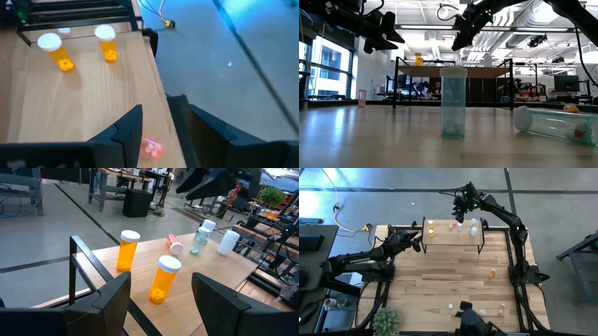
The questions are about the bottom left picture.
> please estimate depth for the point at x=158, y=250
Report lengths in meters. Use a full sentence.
The point at x=158, y=250 has a depth from the camera of 0.325 m.
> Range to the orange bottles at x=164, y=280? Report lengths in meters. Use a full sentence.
The orange bottles at x=164, y=280 sits 0.178 m from the camera.
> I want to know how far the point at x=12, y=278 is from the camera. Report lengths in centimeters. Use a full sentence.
From the viewpoint of this photo, the point at x=12, y=278 is 132.3 cm away.
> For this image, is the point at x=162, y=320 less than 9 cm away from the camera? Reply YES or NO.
NO
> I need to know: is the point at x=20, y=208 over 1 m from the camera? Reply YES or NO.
YES
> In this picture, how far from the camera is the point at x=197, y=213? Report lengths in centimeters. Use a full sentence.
Seen from the camera, the point at x=197, y=213 lies at a depth of 544.3 cm.
